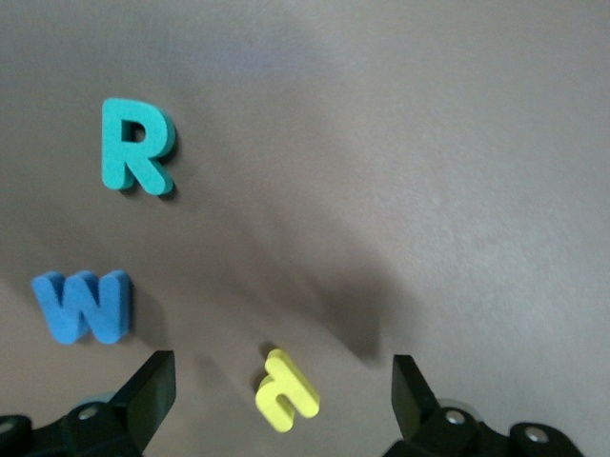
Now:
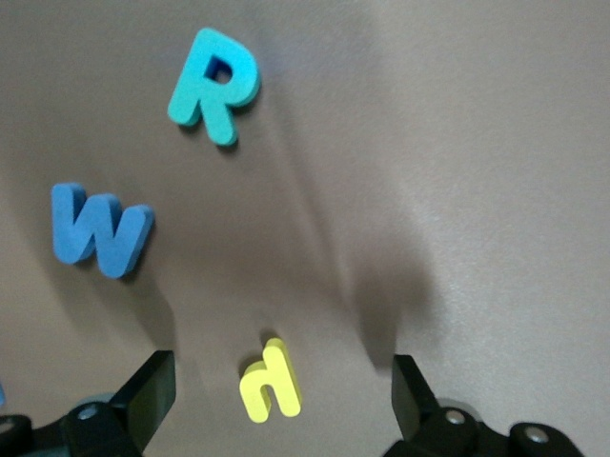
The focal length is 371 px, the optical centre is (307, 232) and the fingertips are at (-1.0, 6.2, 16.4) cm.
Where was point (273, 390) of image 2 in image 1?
[288, 398]
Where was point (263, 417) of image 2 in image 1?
[288, 425]
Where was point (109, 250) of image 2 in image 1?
[99, 320]
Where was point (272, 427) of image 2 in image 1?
[299, 433]
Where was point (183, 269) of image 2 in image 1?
[171, 314]
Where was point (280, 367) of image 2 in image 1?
[287, 375]
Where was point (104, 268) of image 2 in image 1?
[101, 338]
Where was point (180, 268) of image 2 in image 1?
[168, 314]
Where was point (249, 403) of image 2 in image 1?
[270, 415]
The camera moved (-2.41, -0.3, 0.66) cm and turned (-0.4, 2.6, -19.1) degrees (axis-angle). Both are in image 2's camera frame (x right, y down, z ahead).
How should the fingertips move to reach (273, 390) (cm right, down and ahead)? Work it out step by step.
Match in image 1: (288, 398)
Lens distortion: small
Corrected for the turn = (288, 398) rotated by (0.4, -2.6, 19.1) degrees = (218, 378)
Disparity in x = 218 - 273 = -55 px
Pixels from centre = 218 - 307 = -89 px
Depth = (focal length · move right - pixels from centre · move ahead) / disparity = (371 · (-2.41) - (-89) · 0.66) / (-55) = (-894.11 - (-58.74)) / (-55) = -835.37 / (-55) = 15.2 cm
Right of the camera = (x - centre x) · depth / focal length = (273 - 307) · 15.2 / 371 = -1.4 cm
Down from the camera = (y - centre y) · depth / focal length = (390 - 232) · 15.2 / 371 = 6.5 cm
Offset = (right, down, depth) - fingertips = (-1.4, 6.5, 15.2) - (-1.0, 6.2, 16.4) = (-0.4, 0.3, -1.2) cm
Between the fingers? yes
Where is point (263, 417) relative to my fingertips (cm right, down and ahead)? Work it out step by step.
Match in image 1: (288, 425)
Lens distortion: small
Corrected for the turn = (288, 425) rotated by (0.4, -2.6, 19.1) degrees = (209, 403)
Disparity in x = 209 - 263 = -54 px
Pixels from centre = 209 - 307 = -98 px
Depth = (focal length · move right - pixels from centre · move ahead) / disparity = (371 · (-2.41) - (-98) · 0.66) / (-54) = (-894.11 - (-64.68)) / (-54) = -829.43 / (-54) = 15.4 cm
Right of the camera = (x - centre x) · depth / focal length = (263 - 307) · 15.4 / 371 = -1.8 cm
Down from the camera = (y - centre y) · depth / focal length = (417 - 232) · 15.4 / 371 = 7.7 cm
Offset = (right, down, depth) - fingertips = (-1.8, 7.7, 15.4) - (-1.0, 6.2, 16.4) = (-0.8, 1.5, -1.0) cm
Between the fingers? maybe
